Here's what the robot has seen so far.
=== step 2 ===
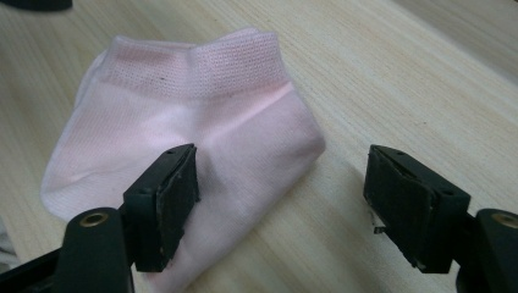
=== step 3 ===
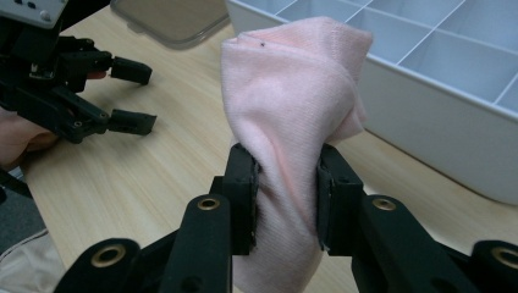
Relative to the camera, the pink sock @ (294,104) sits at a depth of 82 millimeters.
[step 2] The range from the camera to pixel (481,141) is 110 millimeters.
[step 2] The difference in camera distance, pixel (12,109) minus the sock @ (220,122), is 28 millimeters.
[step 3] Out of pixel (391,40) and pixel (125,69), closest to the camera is pixel (391,40).
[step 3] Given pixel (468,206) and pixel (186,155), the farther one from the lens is pixel (186,155).
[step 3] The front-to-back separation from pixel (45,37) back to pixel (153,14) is 209 millimeters.
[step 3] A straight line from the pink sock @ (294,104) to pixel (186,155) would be 185 millimeters long.
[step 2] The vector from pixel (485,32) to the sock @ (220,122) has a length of 136 millimeters.
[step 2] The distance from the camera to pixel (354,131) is 115 millimeters.
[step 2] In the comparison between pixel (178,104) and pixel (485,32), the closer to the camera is pixel (178,104).
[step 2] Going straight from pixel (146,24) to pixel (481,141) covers 171 millimeters.
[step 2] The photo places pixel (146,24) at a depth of 145 millimeters.
